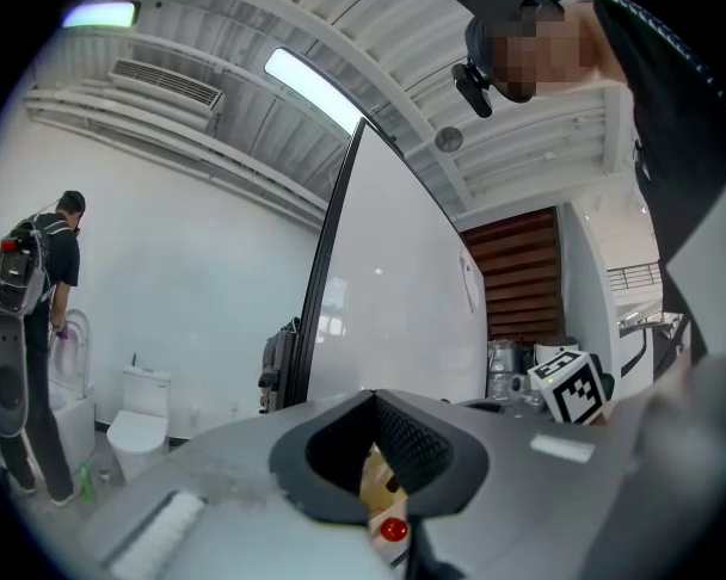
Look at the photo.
The spot at (460, 272) has a depth from the camera of 0.7 m.
The picture puts the spot at (391, 308) at a depth of 0.3 m.
Between the spot at (475, 192) and the spot at (322, 343), the one that lies farther from the camera is the spot at (475, 192).
The straight-line distance between the spot at (391, 308) and the spot at (460, 272) is 0.5 m.
